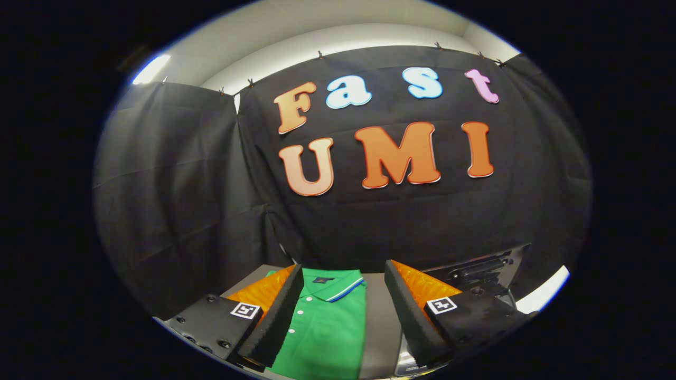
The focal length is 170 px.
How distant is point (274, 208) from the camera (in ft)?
3.247

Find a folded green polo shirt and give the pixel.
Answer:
(326, 324)

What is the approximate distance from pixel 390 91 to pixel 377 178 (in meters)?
0.528

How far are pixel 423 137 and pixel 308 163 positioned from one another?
0.602 metres

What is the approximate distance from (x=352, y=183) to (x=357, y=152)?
0.177 metres

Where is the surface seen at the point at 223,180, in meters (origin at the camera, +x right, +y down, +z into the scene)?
(-0.647, -0.079, 0.750)

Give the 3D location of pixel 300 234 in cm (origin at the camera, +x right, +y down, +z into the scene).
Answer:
(-27.5, 30.4, 104.6)

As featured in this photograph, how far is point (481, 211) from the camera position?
672mm

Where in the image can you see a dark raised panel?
(483, 266)

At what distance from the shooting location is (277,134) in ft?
2.906

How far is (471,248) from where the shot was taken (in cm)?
71.2

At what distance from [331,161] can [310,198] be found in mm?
259

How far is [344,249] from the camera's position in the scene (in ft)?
3.099

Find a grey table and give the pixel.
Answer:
(377, 326)

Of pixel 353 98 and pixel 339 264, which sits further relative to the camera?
pixel 339 264

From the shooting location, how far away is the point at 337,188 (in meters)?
0.863

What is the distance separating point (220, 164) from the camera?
73.8 centimetres

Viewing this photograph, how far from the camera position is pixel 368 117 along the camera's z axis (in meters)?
0.750

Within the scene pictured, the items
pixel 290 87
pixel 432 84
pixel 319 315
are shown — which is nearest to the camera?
pixel 319 315
